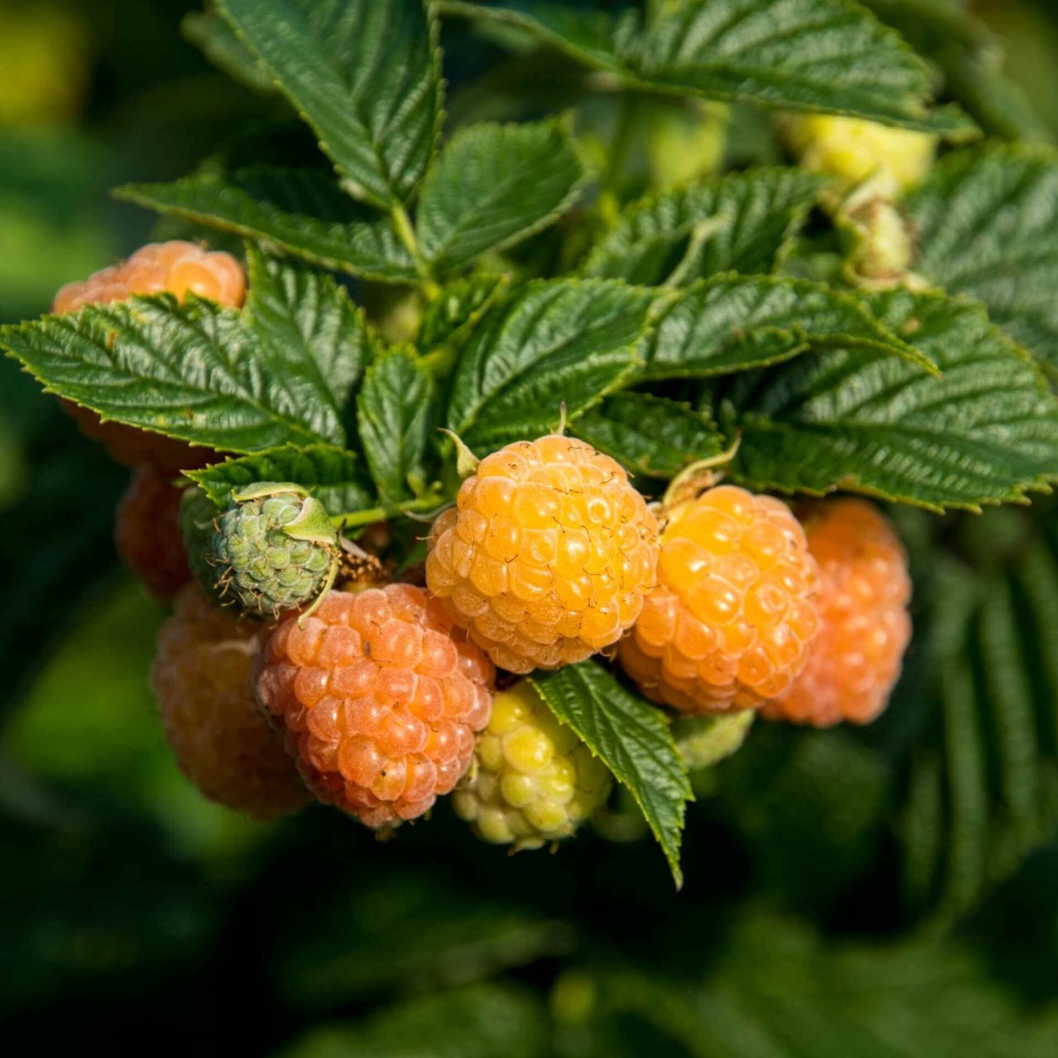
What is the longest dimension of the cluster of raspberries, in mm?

68

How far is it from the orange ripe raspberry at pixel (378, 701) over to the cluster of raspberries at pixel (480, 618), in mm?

12

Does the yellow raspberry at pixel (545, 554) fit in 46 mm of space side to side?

yes

